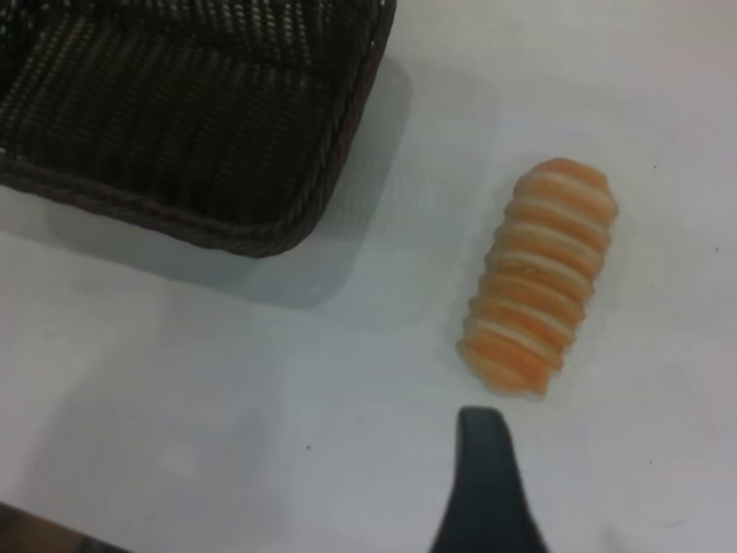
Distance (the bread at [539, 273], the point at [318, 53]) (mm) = 217
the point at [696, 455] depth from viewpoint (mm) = 390
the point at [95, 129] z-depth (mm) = 499
